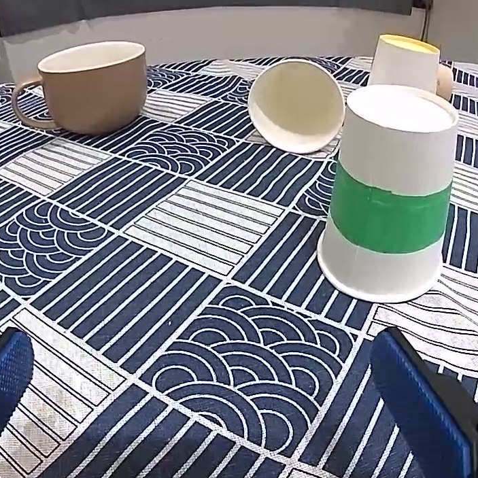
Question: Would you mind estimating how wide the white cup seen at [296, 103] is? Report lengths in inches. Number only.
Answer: 3.0

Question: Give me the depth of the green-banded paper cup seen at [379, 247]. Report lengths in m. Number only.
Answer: 0.183

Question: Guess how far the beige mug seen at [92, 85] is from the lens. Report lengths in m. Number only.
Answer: 0.328

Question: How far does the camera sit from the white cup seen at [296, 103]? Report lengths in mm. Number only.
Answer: 323

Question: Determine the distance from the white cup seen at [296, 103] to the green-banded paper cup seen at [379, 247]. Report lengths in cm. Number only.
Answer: 17.5

